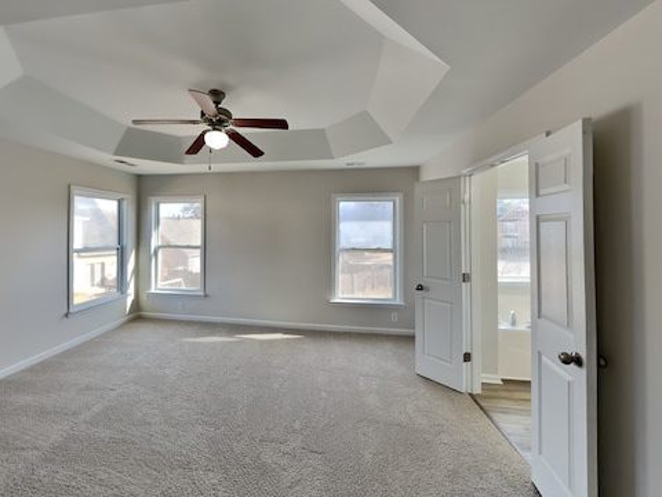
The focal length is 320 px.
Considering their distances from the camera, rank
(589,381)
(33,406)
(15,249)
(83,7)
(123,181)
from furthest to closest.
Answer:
(123,181), (15,249), (33,406), (589,381), (83,7)

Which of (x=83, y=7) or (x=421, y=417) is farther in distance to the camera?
(x=421, y=417)

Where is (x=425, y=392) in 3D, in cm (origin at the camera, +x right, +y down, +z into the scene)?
(84, 135, 317)

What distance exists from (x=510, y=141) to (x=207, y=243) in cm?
413

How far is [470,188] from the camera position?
3188mm

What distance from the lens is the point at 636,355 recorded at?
1561 millimetres

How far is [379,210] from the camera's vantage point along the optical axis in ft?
16.1

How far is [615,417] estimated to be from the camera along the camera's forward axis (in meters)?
1.67

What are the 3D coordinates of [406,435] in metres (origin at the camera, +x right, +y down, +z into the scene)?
(0.52, 1.37, 2.47)

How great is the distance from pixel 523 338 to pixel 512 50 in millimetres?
2789

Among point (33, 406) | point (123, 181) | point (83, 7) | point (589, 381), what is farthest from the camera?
point (123, 181)

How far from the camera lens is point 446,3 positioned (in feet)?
4.50

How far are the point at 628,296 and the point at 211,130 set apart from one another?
2713 millimetres

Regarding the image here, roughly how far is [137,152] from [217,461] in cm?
346

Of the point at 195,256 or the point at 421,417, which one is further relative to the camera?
the point at 195,256

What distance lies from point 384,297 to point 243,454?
3.20 metres

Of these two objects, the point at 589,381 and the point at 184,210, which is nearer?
the point at 589,381

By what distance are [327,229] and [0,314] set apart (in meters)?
3.94

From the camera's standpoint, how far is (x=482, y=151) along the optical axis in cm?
288

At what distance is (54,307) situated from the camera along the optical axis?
3.46m

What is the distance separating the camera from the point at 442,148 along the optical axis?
374 centimetres

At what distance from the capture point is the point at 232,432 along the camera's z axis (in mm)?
2304

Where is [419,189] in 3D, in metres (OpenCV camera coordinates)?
(0.89, -0.61, 3.57)
